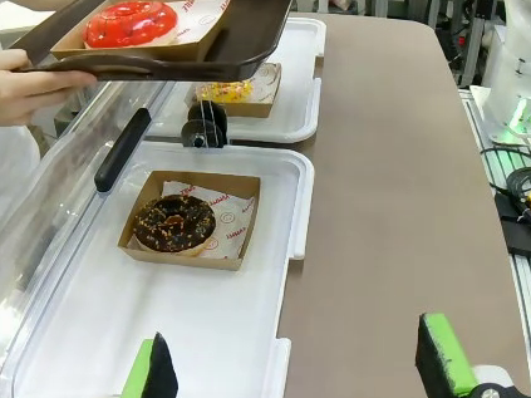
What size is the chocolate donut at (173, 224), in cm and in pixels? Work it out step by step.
Physical size ≈ 9.6 cm
Opposite edges: (134, 220), (215, 228)
Size in the image = √((215 − 134)² + (228 − 220)²) = 81 px
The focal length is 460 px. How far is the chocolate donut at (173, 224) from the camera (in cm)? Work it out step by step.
Depth = focal length × physical size ÷ size in the image = 460 × 9.6 ÷ 81 = 54.5 cm
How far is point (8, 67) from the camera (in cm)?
38.1
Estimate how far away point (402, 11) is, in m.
2.871
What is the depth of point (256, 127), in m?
0.657
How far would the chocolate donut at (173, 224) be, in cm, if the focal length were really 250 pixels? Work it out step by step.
Depth = focal length × physical size ÷ size in the image = 250 × 9.6 ÷ 81 = 29.6 cm
